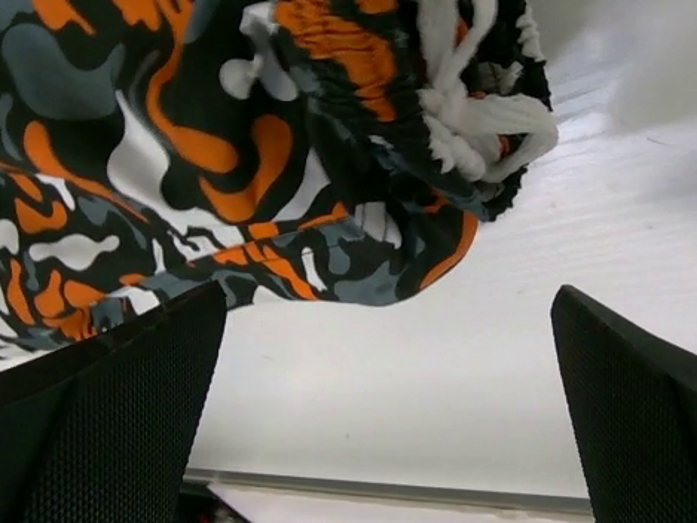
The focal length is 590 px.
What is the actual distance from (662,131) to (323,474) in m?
0.349

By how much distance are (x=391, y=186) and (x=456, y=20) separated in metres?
0.045

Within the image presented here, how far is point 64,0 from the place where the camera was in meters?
0.174

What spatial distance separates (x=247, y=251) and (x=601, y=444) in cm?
14.1

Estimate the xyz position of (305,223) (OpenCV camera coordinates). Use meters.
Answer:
(-0.011, -0.010, 0.156)

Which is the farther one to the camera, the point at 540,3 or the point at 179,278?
the point at 179,278

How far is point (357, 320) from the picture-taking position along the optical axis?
270mm

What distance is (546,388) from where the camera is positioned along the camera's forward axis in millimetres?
242

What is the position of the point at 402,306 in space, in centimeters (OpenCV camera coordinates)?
(2.3, 1.9, 24.8)

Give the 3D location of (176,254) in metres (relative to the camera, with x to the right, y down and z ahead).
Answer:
(-0.072, -0.003, 0.254)

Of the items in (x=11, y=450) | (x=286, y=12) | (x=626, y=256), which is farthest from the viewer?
(x=626, y=256)

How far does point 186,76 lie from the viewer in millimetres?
130

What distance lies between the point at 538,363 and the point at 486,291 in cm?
4.2

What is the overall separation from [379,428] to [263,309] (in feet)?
0.324

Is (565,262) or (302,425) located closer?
(565,262)

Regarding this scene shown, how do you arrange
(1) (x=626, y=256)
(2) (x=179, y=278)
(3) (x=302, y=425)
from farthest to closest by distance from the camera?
1. (3) (x=302, y=425)
2. (2) (x=179, y=278)
3. (1) (x=626, y=256)

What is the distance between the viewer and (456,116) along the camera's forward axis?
11.4 centimetres

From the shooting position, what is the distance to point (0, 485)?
0.076m

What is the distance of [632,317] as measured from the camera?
0.193 metres

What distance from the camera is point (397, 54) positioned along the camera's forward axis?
0.326 ft

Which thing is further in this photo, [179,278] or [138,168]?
[179,278]

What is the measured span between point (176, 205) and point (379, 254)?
6.3 cm

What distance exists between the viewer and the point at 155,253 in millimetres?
265
